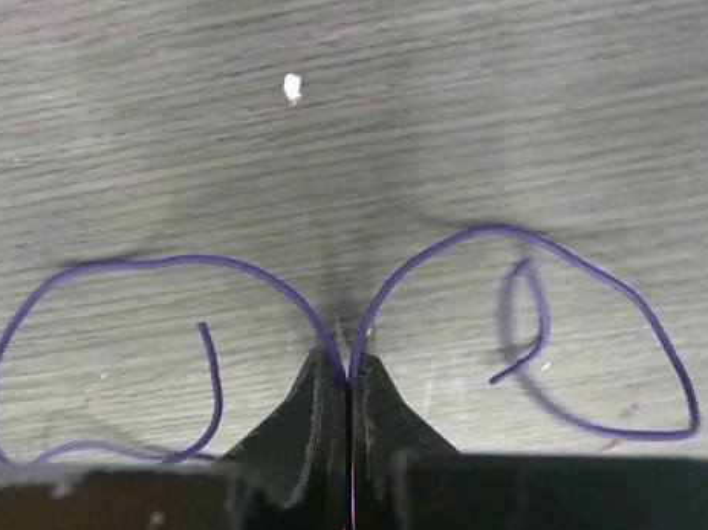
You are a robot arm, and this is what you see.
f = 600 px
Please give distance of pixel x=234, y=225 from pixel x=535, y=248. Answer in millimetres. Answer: Roughly 67 millimetres.
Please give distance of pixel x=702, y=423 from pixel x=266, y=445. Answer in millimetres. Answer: Roughly 145 millimetres.
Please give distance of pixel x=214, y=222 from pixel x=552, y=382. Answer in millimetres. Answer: Roughly 98 millimetres.
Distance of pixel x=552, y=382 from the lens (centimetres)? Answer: It's about 16.1 centimetres away.
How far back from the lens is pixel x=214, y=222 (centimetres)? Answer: About 13.0 centimetres from the camera.
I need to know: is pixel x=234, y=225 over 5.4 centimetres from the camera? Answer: Yes
